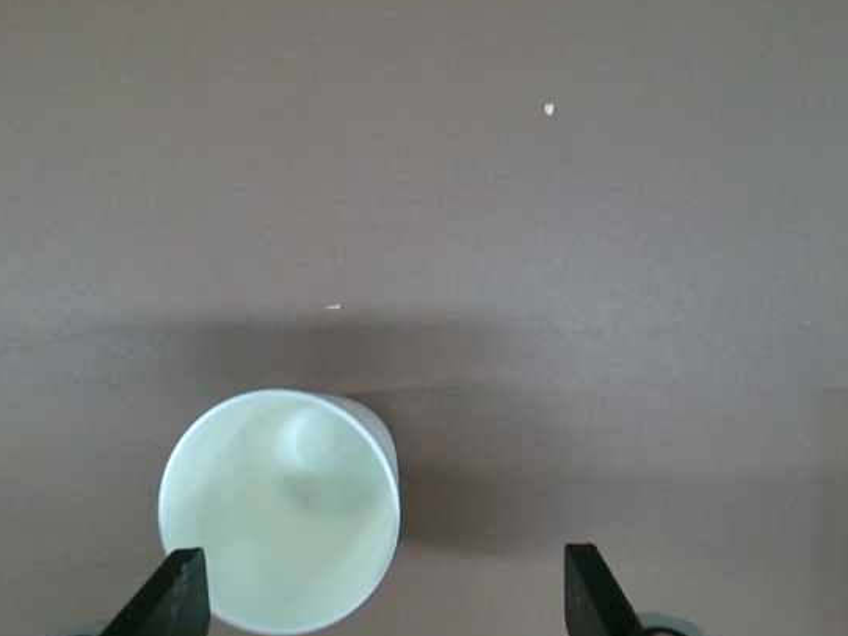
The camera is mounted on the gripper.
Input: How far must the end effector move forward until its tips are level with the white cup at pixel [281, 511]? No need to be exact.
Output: 3 inches.
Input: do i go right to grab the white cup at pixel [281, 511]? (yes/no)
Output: No.
